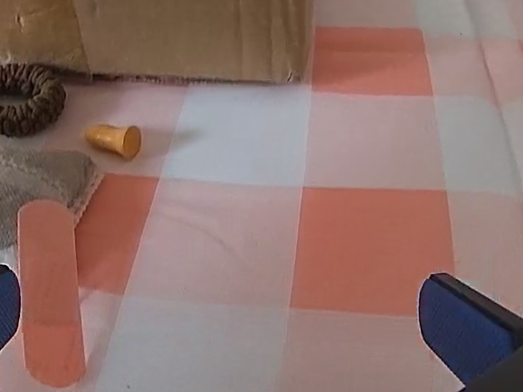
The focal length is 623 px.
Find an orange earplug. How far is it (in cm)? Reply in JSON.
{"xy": [116, 140], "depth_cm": 24.2}
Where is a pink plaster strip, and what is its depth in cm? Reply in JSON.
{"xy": [49, 294], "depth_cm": 18.7}
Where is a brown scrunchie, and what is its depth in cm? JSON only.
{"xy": [12, 100], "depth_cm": 27.1}
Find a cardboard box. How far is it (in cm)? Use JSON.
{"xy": [160, 10], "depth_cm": 24.9}
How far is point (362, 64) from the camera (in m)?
0.282
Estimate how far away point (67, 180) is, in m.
0.224
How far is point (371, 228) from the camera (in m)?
0.212
